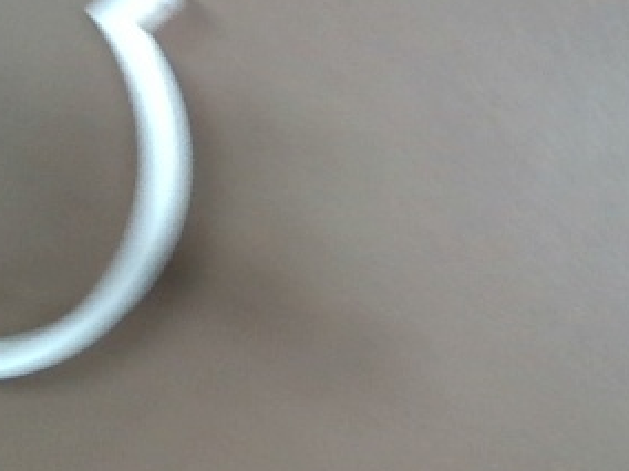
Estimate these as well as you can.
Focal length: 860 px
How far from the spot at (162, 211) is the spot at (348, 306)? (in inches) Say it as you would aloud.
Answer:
Three inches.
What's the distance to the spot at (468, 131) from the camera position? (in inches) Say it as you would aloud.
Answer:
Twelve inches.
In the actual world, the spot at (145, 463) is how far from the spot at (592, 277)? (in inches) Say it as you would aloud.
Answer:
Seven inches.
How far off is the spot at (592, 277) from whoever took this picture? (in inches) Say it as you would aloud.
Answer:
Twelve inches.
